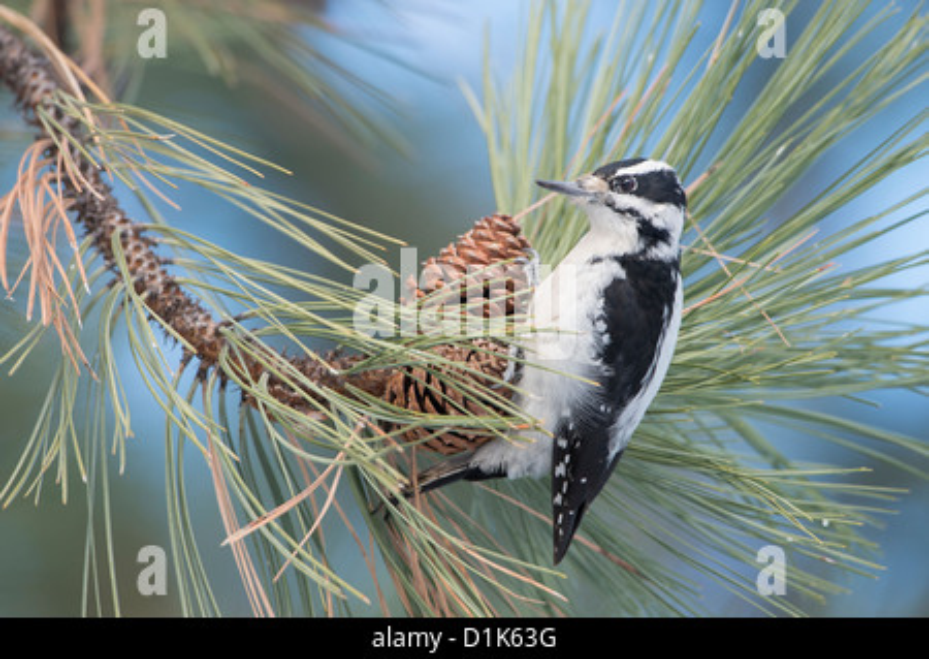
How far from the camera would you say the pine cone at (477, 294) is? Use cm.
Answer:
I'd estimate 57.9 cm.
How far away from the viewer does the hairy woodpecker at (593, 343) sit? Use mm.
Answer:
Roughly 614 mm.
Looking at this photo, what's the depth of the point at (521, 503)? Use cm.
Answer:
The point at (521, 503) sits about 68.0 cm away.
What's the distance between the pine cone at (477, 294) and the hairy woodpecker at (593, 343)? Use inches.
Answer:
Close to 2.4 in.
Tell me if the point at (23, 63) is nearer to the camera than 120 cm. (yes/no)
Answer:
Yes.
